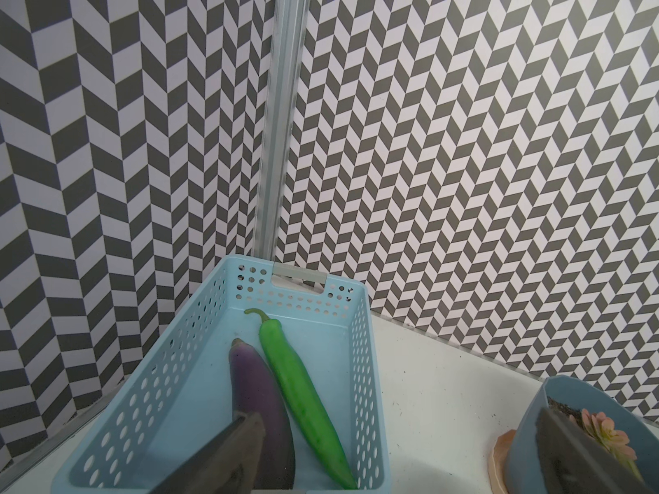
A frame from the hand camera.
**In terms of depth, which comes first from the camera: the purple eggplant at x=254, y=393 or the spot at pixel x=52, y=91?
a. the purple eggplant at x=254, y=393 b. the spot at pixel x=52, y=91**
b.

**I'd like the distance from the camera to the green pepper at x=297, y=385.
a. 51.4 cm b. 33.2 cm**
b.

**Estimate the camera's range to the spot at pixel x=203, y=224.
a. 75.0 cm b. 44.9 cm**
b.

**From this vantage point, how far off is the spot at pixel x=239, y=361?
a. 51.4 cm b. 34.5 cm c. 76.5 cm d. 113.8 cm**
b.

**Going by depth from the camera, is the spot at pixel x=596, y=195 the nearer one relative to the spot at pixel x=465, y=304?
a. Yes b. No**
a.

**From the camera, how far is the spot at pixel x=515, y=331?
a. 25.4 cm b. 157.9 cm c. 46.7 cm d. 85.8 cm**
c.

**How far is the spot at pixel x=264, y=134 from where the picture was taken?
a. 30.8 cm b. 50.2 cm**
b.

